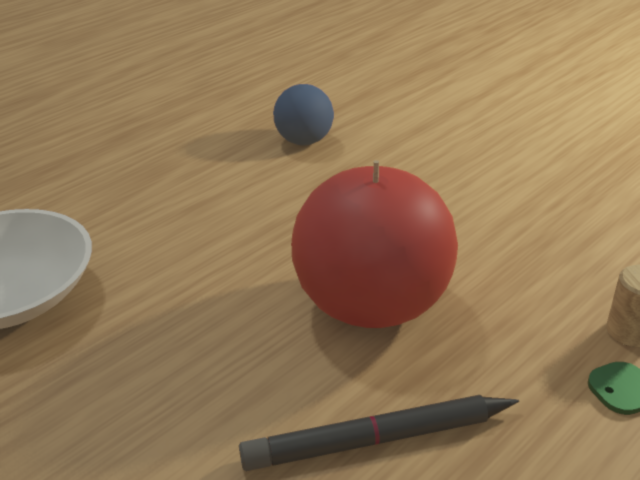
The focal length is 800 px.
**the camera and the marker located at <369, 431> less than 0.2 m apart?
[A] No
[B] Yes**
[A] No

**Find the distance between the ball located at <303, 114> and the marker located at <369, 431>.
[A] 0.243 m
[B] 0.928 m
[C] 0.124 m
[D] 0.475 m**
[A] 0.243 m

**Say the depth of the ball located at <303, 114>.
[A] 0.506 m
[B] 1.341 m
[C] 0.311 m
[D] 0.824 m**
[A] 0.506 m

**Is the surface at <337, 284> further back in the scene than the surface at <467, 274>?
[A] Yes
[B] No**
[B] No

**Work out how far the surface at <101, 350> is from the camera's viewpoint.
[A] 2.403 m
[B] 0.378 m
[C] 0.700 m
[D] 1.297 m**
[B] 0.378 m

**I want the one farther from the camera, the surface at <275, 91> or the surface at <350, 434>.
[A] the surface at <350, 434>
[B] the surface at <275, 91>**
[B] the surface at <275, 91>

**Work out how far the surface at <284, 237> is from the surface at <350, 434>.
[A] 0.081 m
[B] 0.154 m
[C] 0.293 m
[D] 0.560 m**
[B] 0.154 m

